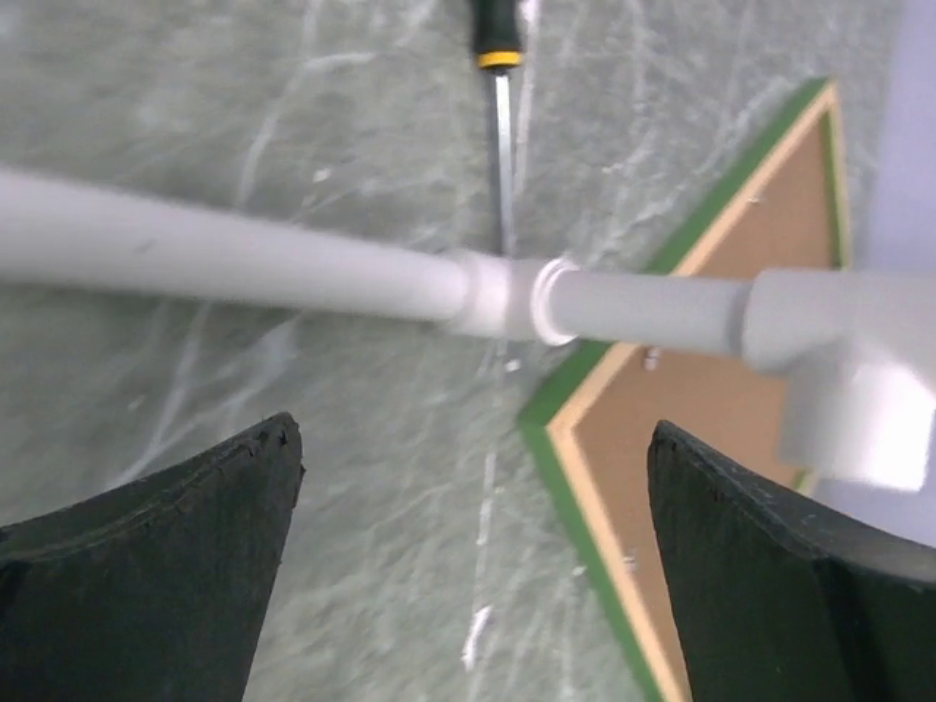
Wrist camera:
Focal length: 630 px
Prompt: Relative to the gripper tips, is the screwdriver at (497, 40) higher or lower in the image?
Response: higher

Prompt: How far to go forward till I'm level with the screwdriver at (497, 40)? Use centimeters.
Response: 17.4

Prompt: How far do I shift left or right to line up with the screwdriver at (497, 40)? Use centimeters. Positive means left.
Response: -0.4

